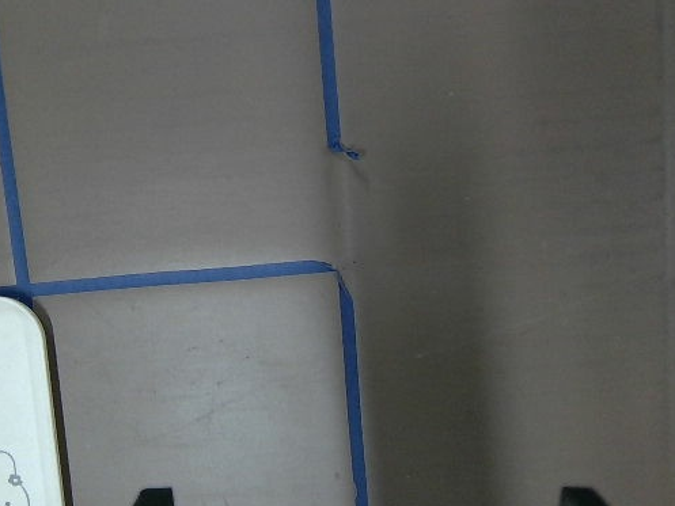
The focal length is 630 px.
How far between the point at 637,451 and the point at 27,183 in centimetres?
50.1

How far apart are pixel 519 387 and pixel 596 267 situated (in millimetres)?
106

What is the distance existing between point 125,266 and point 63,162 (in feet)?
0.29

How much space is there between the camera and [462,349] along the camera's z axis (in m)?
0.47

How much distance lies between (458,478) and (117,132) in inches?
14.38

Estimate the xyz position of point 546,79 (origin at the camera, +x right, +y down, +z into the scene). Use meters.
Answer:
(0.149, -0.124, 0.458)

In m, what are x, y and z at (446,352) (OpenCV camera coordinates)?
(0.082, 0.075, 0.474)

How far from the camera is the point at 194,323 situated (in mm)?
470

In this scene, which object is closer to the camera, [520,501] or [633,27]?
[633,27]

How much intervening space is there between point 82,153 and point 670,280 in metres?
0.44

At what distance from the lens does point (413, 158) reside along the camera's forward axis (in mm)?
461

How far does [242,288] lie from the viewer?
0.47 meters

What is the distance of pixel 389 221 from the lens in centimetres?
46.5

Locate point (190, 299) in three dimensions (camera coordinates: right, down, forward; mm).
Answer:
(-110, 35, 469)

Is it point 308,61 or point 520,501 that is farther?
point 520,501

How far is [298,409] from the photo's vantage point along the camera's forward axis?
47.7 cm

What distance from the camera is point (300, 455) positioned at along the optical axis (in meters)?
0.48

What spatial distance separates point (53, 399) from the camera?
0.47 meters

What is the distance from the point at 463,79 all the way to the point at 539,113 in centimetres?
6.0

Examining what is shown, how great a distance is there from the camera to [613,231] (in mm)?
468
